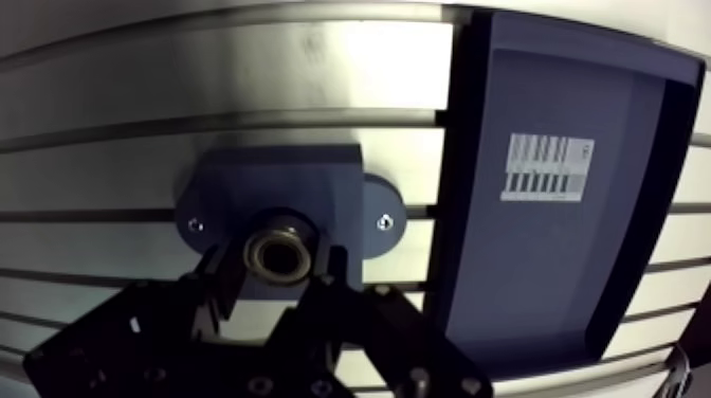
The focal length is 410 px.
Is the camera closer to the dark tray at <528, 265> than to the point at <362, 184>?
No
What's the depth to the barcode label at <546, 167>?
189 mm
Compare the depth of the point at <472, 353> and the point at <309, 354>; which is closer to the camera?
The point at <309, 354>
distance from the point at <277, 150> to the dark tray at <528, 265>?
154 mm
How far is it from the barcode label at <546, 167> over to the point at <505, 192>?
26 mm
